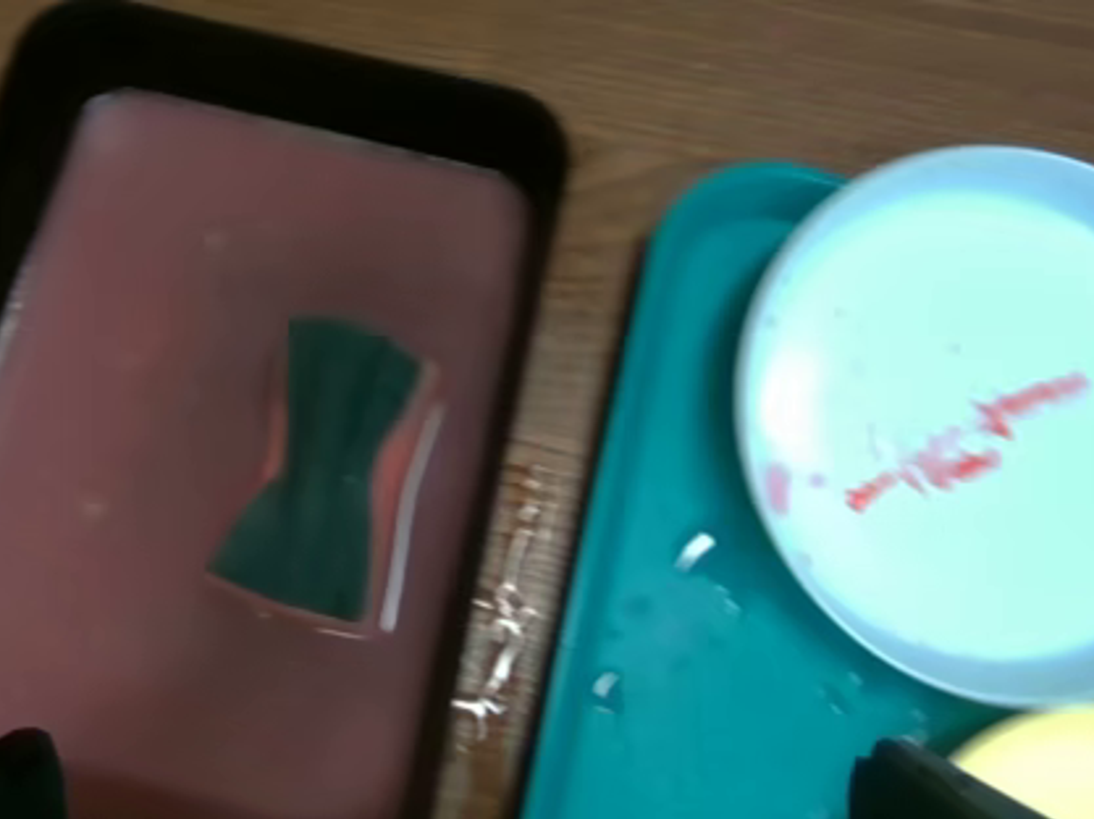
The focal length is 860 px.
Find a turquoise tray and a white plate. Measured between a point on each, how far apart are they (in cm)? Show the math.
Turquoise tray: pixel (722, 704), depth ≈ 28.1 cm
White plate: pixel (1013, 416), depth ≈ 29.6 cm
Difference across the image ≈ 14.4 cm
Depth difference = 29.6 − 28.1 = 1.5 cm
Distance = √(difference across the image² + depth difference²) = √(14.4² + 1.5²) = 14.5 cm
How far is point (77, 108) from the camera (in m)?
0.308
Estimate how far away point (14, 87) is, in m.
0.277
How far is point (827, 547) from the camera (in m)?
0.286
